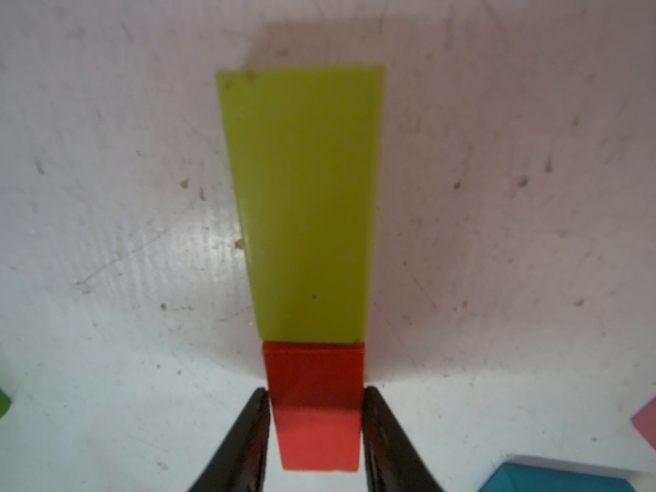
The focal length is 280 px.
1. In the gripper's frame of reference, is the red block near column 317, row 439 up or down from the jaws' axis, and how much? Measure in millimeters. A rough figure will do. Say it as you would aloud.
down by twelve millimetres
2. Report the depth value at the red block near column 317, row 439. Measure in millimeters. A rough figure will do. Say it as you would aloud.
ninety-six millimetres
